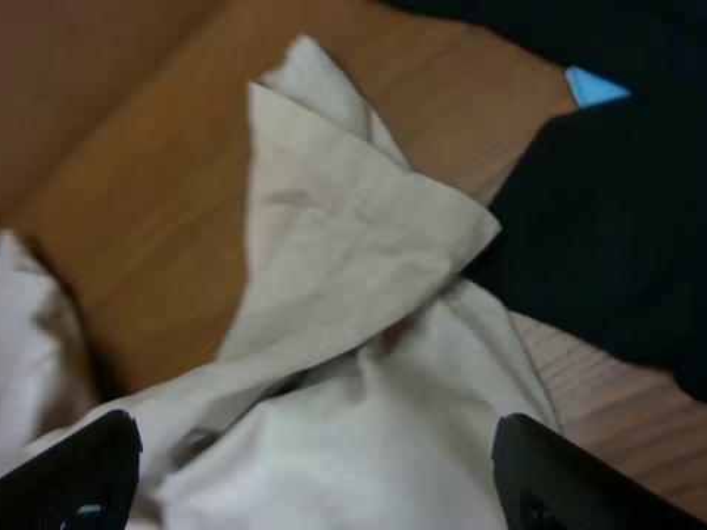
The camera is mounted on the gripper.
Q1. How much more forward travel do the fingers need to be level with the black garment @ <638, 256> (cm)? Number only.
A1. 11.5

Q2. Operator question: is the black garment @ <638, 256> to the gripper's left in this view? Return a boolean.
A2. false

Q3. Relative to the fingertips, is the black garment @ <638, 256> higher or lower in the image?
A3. higher

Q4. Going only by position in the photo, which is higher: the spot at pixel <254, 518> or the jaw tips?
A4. the jaw tips

